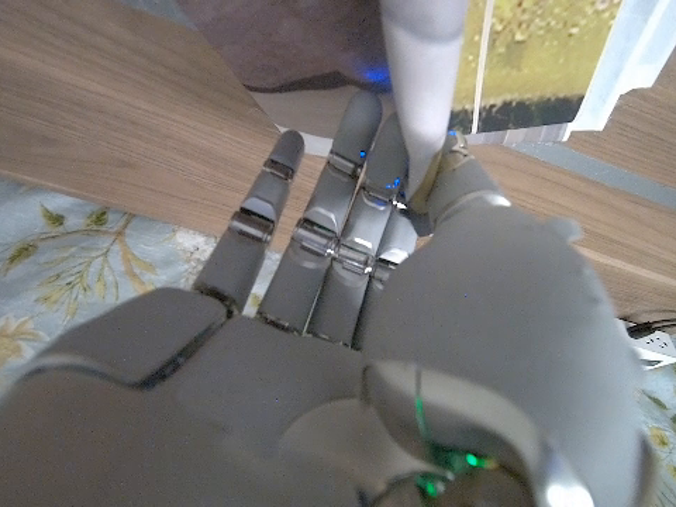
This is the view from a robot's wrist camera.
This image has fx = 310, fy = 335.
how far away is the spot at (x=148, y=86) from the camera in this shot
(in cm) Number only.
30.5
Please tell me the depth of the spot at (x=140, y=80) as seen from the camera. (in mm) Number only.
302
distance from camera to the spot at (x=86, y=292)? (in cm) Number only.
39.2
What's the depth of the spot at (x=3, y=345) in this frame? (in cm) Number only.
34.8
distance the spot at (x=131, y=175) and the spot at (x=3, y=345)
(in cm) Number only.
21.3
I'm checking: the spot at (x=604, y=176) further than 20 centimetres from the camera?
Yep
